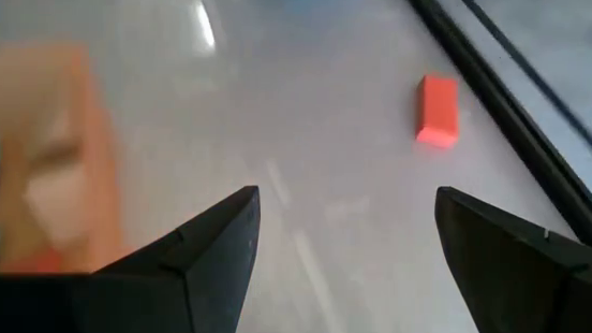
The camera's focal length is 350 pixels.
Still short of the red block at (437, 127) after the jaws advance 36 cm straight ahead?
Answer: no
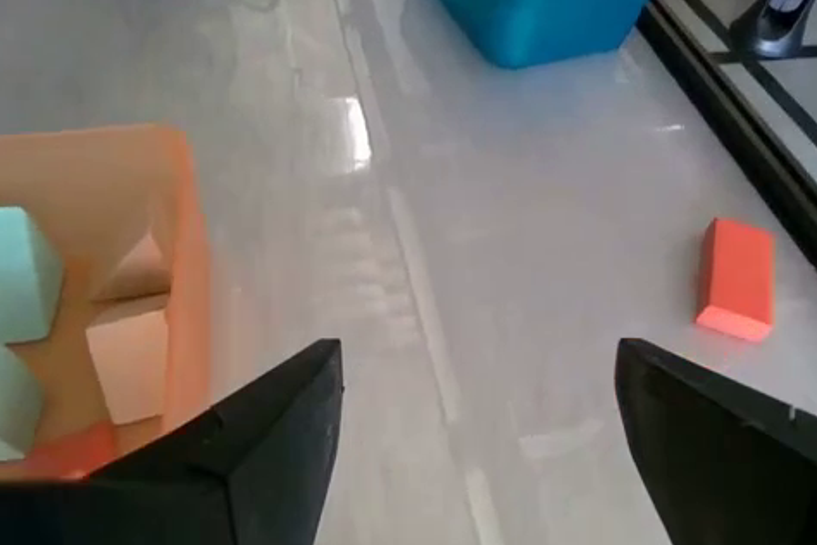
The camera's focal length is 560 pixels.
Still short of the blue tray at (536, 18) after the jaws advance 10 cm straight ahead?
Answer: yes
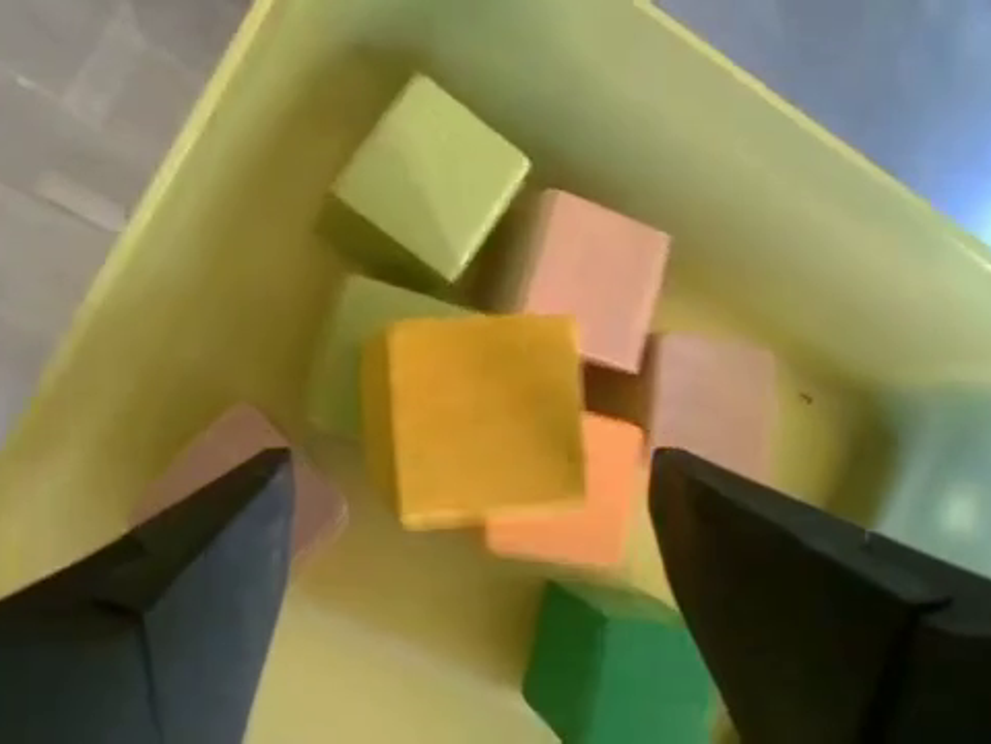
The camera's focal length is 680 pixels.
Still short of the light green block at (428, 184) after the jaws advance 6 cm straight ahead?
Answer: no
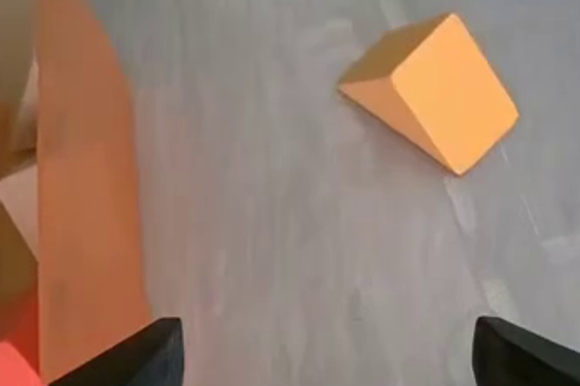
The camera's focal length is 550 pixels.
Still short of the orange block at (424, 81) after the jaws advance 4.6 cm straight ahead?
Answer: yes
